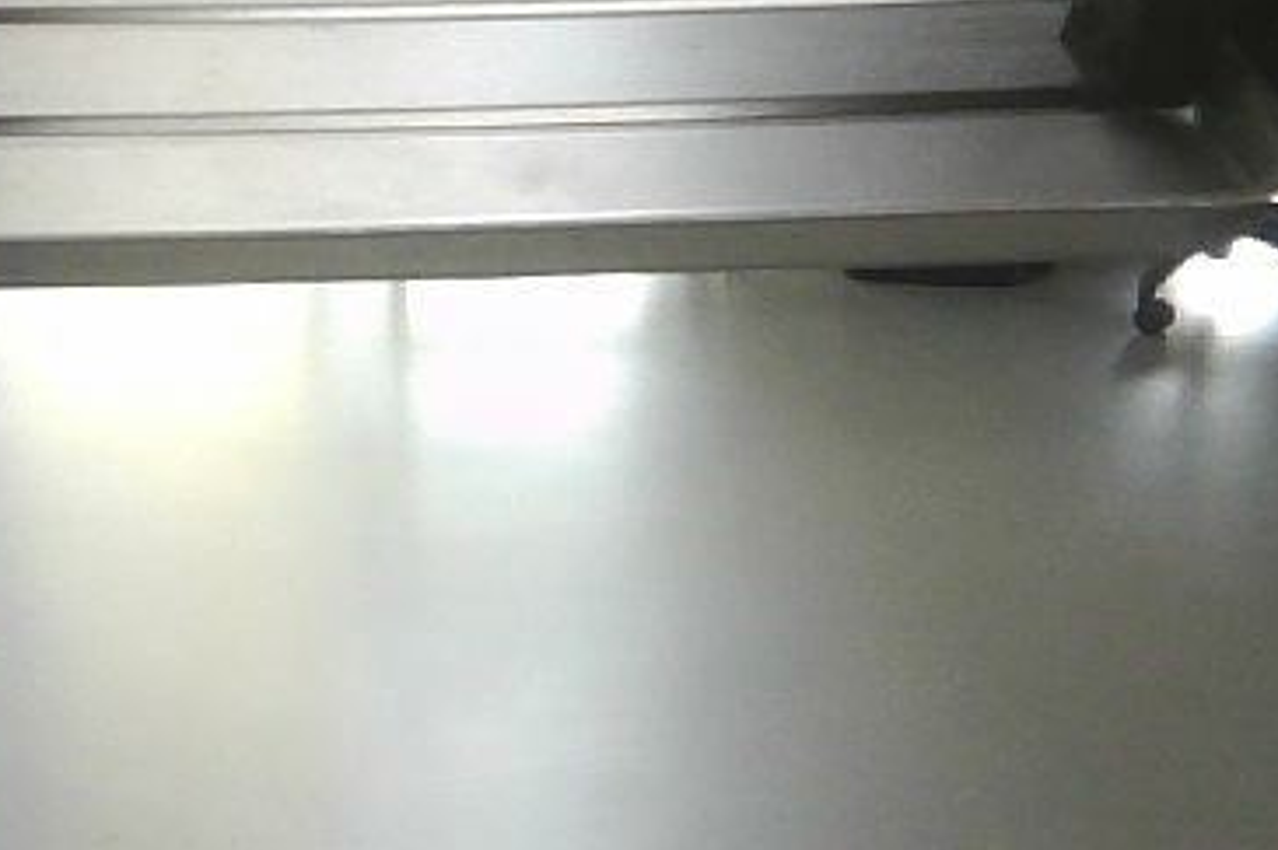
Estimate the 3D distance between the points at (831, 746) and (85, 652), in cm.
84.7
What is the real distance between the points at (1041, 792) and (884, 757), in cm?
15.3
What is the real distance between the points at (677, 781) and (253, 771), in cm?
43.0
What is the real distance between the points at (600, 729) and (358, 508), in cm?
62.4
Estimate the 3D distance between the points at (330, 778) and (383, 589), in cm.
34.8
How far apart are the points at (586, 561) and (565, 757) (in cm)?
47.9
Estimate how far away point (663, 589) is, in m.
2.04
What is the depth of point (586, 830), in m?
1.61
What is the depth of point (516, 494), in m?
2.42
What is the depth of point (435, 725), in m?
1.84
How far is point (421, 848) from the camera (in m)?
1.61
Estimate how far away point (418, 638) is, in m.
1.98
